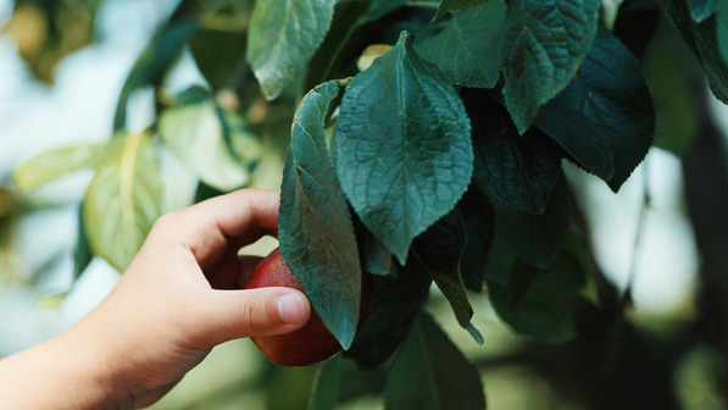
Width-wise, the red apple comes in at 2.4 inches.
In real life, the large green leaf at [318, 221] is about 3.9 inches long.
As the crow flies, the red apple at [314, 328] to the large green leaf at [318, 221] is 3.3 inches.
